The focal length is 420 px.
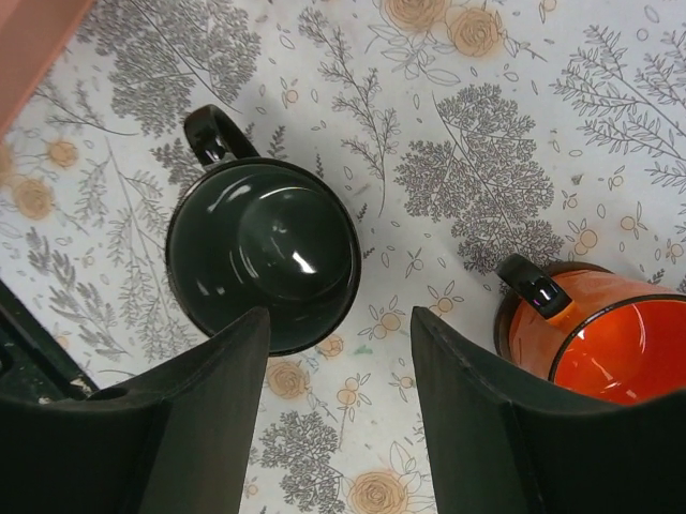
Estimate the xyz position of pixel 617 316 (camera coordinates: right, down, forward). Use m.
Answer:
(0.161, 0.032, 0.245)

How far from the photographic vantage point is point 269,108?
0.263 m

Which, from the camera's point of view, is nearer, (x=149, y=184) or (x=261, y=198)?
(x=261, y=198)

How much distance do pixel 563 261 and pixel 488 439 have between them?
223 millimetres

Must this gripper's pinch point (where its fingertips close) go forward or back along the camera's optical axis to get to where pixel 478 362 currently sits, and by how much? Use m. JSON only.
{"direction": "back", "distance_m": 0.056}

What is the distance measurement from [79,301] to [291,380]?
160 mm

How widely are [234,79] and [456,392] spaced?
24.3cm

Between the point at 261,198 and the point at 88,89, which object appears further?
the point at 88,89

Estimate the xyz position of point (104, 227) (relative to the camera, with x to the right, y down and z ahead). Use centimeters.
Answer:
(-16.3, -2.3, 28.6)

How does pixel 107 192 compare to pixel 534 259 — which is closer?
pixel 534 259

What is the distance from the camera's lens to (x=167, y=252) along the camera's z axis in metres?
0.191

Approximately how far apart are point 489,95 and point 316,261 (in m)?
0.143

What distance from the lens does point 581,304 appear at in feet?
0.609

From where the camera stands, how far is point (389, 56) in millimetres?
252

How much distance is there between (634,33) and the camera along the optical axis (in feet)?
0.780

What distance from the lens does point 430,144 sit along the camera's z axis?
0.257m

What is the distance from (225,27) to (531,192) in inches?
8.42

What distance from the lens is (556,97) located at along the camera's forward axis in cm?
24.6

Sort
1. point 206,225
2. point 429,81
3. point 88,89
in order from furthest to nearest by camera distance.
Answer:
1. point 88,89
2. point 429,81
3. point 206,225

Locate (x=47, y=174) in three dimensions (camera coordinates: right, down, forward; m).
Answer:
(-0.202, -0.060, 0.284)

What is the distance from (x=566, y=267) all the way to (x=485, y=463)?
218mm

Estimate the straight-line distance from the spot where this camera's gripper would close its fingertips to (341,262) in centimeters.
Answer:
10.2

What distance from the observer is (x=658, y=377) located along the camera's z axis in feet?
0.729

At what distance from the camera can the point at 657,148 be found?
0.245 m

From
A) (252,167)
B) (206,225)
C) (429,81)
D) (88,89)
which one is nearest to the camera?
(252,167)

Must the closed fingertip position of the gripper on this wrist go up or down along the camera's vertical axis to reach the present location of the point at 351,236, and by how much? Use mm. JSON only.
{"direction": "up", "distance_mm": 30}

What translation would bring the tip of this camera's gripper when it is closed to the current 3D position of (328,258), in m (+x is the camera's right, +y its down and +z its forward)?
(-0.007, -0.021, 0.102)
